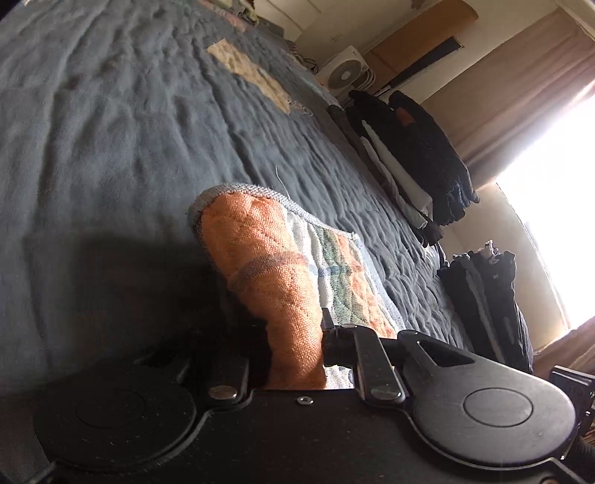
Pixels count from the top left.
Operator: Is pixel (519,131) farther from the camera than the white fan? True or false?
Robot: false
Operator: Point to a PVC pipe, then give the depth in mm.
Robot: PVC pipe not visible
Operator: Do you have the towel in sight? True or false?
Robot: true
